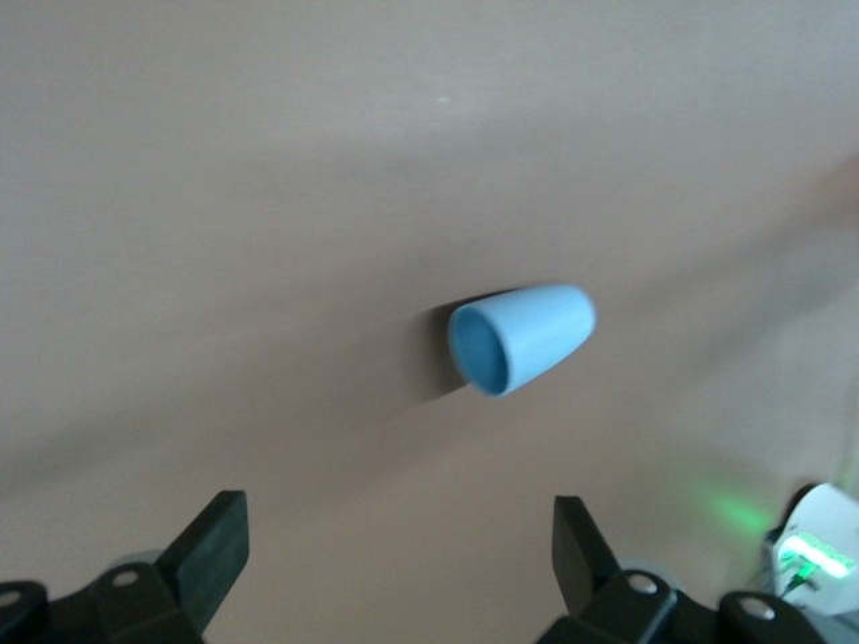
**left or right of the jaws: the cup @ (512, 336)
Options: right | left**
right

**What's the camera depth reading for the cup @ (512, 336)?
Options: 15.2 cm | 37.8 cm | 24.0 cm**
37.8 cm

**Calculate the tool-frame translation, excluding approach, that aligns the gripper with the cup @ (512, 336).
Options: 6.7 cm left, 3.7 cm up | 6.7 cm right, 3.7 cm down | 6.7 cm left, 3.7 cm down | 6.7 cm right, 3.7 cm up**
6.7 cm right, 3.7 cm up

